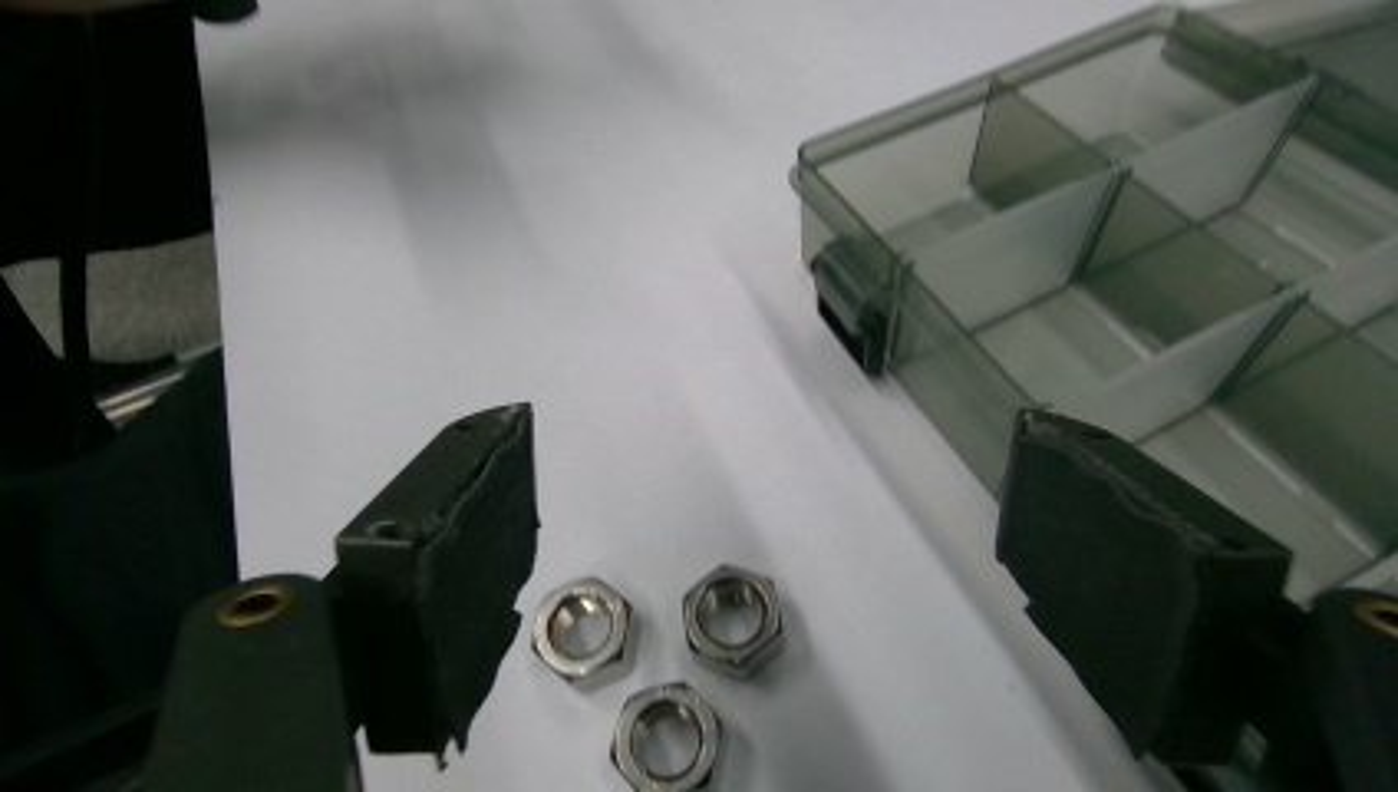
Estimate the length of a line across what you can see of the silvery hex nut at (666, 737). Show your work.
True size ≈ 2.2 cm
Endpoints: (614, 737), (723, 737)
Apparent size = 723 - 614 = 109 px
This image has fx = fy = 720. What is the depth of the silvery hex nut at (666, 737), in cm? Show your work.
Depth = focal length · true size / apparent size = 720 · 2.2 / 109 = 14.5 cm
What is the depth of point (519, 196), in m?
0.263
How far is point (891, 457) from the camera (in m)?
0.180
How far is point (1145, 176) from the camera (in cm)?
17.9
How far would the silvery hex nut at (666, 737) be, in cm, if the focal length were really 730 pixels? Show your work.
Depth = focal length · true size / apparent size = 730 · 2.2 / 109 = 14.7 cm
